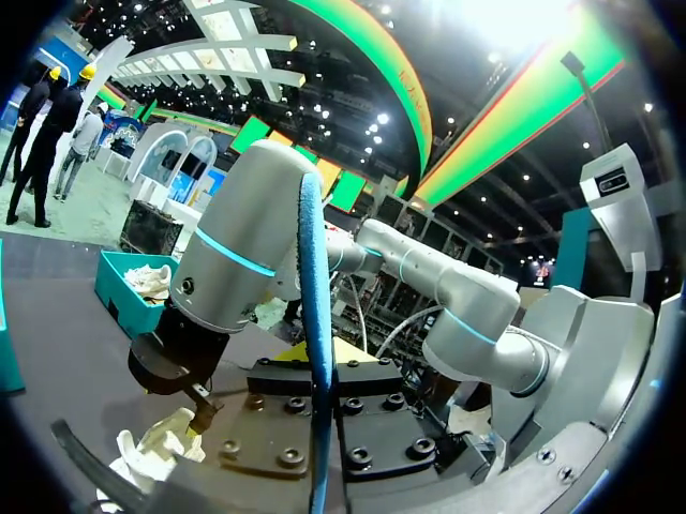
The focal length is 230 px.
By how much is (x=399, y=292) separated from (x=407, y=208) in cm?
93.1

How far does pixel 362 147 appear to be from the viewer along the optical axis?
6.454 meters

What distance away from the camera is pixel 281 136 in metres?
6.742

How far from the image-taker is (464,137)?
3562 mm

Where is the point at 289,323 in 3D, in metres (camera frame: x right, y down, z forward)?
(-0.681, 1.027, 3.292)

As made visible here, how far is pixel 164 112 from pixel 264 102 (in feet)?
14.080

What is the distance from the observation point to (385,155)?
6.278 meters

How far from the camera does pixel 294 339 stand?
281.0 cm

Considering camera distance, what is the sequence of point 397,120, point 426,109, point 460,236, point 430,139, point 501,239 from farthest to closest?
point 501,239 > point 430,139 > point 397,120 > point 426,109 > point 460,236

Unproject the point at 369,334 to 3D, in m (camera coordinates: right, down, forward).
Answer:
(0.366, 0.837, 2.306)

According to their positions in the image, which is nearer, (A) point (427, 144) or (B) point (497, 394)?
(B) point (497, 394)

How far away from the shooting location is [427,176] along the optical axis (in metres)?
5.465

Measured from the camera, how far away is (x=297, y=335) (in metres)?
2.898

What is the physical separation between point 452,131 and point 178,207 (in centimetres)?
669.0

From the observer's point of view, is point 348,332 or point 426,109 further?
point 426,109

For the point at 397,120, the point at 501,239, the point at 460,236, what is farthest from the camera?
the point at 501,239

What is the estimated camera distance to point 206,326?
0.579 feet

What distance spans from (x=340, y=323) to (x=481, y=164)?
4396 mm

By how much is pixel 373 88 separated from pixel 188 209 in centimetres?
511.1

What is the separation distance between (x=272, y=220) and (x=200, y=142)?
252.35 inches

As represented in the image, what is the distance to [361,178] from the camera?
22.629 ft

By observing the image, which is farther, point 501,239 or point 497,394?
point 501,239

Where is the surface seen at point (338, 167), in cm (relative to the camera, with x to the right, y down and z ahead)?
(10.3, -283.6, 689.6)
